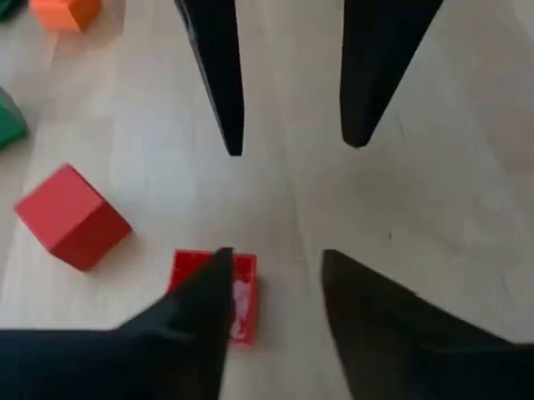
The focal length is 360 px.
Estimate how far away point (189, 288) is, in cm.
7.7
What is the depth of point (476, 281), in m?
0.14
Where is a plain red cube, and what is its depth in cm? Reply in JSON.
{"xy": [73, 217], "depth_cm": 14.4}
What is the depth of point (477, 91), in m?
0.18
